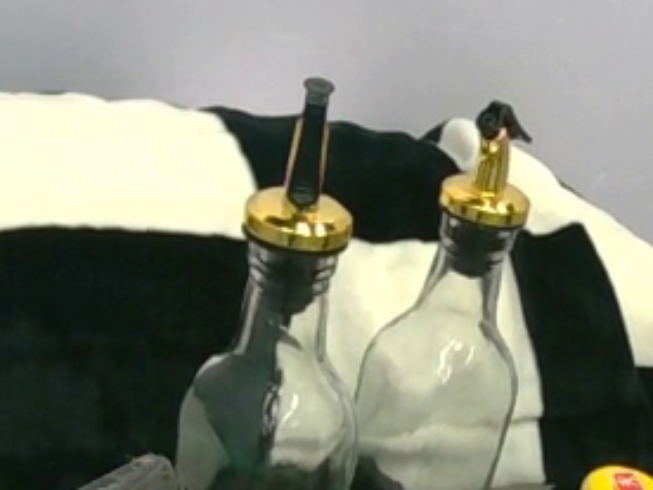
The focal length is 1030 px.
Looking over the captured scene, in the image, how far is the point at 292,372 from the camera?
359 millimetres

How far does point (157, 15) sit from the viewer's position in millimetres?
718

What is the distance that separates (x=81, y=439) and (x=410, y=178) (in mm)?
229

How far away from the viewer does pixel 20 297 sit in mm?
470

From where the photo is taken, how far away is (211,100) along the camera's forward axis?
0.754 metres

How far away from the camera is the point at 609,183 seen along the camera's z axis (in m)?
0.919

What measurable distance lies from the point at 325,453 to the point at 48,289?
16.8 cm

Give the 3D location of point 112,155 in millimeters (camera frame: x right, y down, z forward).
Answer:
(-100, -42, 531)

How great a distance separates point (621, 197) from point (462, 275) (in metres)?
0.579

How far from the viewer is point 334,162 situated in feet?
1.882

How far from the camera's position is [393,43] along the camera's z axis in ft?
2.579

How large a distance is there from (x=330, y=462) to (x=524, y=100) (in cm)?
54.2

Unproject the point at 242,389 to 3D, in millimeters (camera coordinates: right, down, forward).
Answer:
(-27, 50, 357)

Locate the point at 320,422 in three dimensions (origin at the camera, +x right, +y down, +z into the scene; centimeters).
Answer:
(-0.1, 6.3, 36.5)

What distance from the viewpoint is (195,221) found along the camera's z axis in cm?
51.3

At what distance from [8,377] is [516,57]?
0.510m

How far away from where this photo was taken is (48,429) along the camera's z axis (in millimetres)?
471
